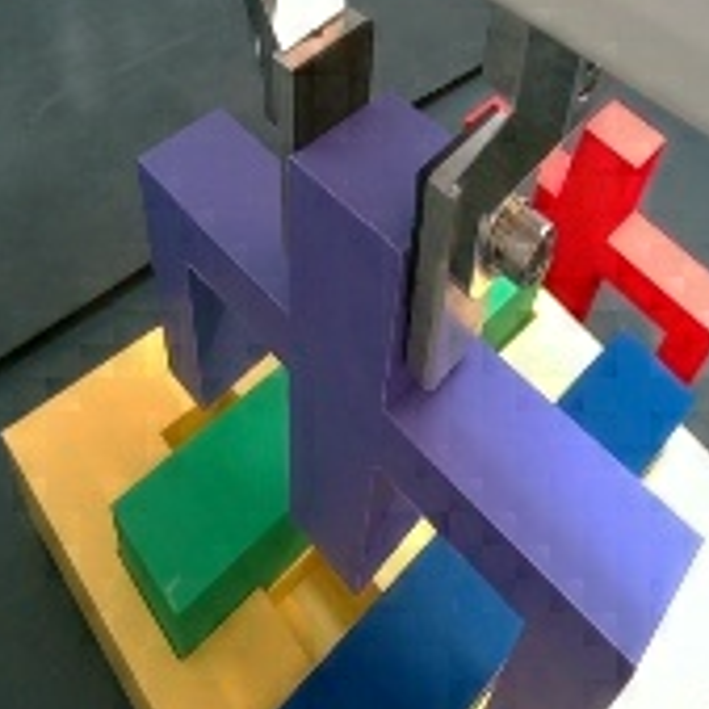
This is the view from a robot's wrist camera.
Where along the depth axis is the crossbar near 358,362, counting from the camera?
roughly 144 mm
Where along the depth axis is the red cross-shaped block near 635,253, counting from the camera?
roughly 331 mm
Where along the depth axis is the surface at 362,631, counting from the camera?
roughly 196 mm
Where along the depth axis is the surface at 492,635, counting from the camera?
roughly 204 mm
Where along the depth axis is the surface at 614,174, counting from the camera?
roughly 318 mm
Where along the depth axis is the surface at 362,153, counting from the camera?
roughly 137 mm
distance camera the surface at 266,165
roughly 188 mm
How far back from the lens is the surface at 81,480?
roughly 239 mm
